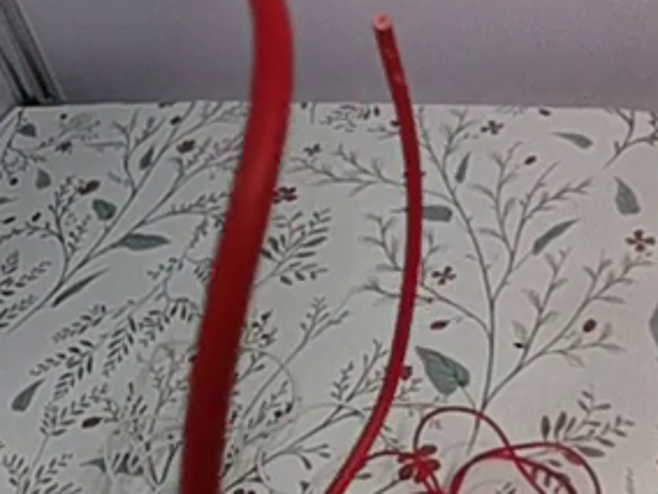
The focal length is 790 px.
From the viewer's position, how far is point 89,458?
1.151ft

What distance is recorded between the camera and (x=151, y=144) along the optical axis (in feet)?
1.82

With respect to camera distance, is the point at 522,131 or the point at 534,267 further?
the point at 522,131

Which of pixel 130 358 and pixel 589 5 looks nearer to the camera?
pixel 130 358

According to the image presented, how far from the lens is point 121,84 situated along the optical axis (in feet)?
2.24

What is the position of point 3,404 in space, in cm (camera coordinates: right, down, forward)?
(-17.1, 8.5, 38.8)

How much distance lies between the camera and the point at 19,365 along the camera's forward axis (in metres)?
0.41

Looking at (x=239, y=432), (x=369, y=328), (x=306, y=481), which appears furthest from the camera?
(x=369, y=328)

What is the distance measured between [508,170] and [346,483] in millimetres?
218

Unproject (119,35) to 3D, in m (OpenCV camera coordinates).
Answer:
(-0.177, -0.182, 0.644)

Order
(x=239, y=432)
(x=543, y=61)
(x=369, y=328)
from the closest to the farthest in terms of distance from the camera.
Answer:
1. (x=239, y=432)
2. (x=369, y=328)
3. (x=543, y=61)

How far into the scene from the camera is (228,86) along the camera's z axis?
2.107 ft

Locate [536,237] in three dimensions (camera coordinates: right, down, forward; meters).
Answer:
(0.108, -0.004, 0.401)

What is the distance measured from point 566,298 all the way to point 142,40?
43.0cm

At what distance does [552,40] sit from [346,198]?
189 millimetres

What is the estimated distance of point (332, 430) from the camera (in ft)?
1.11

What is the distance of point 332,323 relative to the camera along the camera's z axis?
0.39 m

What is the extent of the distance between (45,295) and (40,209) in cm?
9.6

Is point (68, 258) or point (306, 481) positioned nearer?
point (306, 481)

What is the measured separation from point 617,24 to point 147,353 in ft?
1.18

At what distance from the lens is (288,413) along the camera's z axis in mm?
351

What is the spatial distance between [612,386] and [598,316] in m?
0.04

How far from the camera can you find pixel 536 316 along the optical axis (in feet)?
1.19
